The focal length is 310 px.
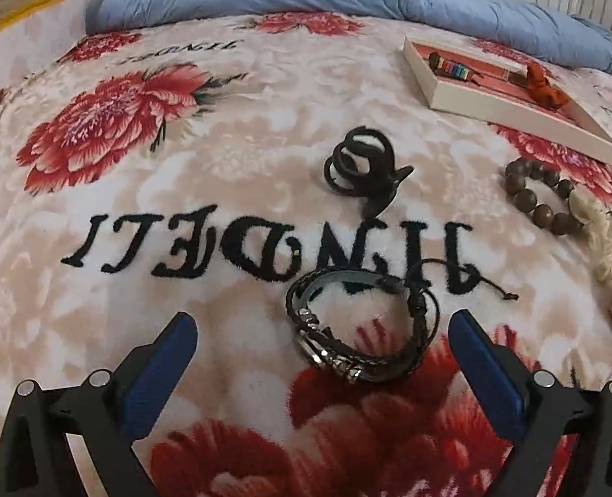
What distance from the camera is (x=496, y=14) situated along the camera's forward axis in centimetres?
59.6

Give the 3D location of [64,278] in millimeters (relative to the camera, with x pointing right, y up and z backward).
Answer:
(-154, -22, -151)

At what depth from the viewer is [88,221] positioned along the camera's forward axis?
182 mm

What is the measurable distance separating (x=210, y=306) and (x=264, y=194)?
0.086 metres

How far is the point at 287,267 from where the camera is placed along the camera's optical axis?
0.168 m

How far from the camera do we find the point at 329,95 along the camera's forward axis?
0.291 m

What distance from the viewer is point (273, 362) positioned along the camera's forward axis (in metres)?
0.131

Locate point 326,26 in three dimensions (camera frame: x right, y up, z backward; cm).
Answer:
(3.8, 46.9, -52.8)

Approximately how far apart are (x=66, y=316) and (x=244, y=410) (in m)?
0.116

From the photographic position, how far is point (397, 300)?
153 mm

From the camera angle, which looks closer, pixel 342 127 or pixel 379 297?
pixel 379 297

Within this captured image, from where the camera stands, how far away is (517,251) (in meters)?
0.176

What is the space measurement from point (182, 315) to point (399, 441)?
10.0cm

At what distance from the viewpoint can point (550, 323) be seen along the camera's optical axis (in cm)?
14.1

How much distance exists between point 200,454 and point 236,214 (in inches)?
5.47

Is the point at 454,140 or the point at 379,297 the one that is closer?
the point at 379,297

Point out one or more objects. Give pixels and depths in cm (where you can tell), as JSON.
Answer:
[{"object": "dark braided bracelet", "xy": [363, 327]}, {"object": "flowered bed blanket", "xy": [232, 171], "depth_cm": 21.2}]

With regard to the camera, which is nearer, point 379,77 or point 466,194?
point 466,194
